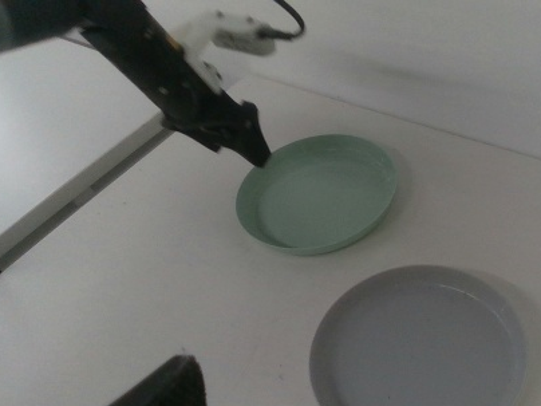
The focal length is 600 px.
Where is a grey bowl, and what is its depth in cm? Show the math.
Position in the image: (418, 361)
Endpoints: (310, 361), (525, 361)
Span in pixels = 525 − 310 = 215 px
Physical span ≈ 18.2 cm
Distance = focal length × physical span ÷ span in pixels = 600 × 18.2 ÷ 215 = 50.8 cm
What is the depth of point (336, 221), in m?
0.658
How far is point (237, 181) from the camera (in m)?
0.736
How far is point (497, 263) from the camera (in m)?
0.586
